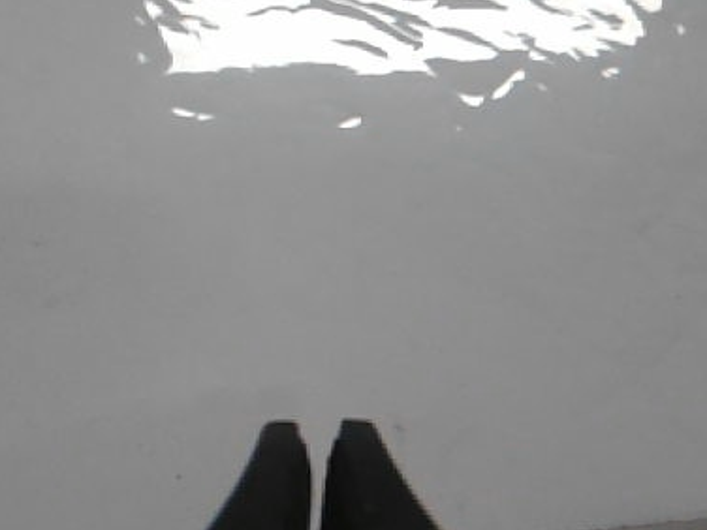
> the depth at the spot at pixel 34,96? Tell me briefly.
About 16.6 cm.
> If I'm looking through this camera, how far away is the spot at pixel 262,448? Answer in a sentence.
Its depth is about 10.2 cm.
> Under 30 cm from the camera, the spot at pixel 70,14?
Yep
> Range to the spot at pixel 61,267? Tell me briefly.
Estimated at 16.3 cm.
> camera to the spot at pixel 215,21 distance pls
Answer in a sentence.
It's about 17.6 cm away.
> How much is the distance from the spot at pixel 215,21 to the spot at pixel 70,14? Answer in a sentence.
The distance is about 2.7 cm.
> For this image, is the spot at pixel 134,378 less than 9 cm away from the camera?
Nope
